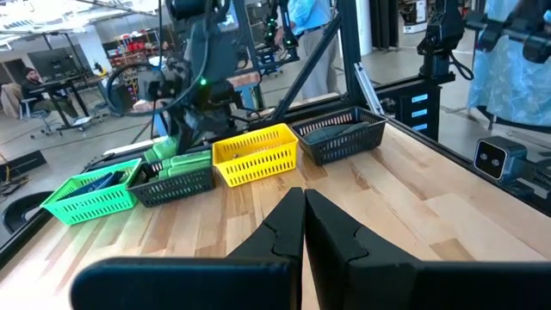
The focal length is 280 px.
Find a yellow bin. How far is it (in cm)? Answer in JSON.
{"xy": [253, 155], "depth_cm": 48.1}
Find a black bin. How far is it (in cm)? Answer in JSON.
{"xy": [353, 142], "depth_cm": 50.3}
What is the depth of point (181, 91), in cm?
43.0
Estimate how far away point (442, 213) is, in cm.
34.0
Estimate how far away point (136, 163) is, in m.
0.58
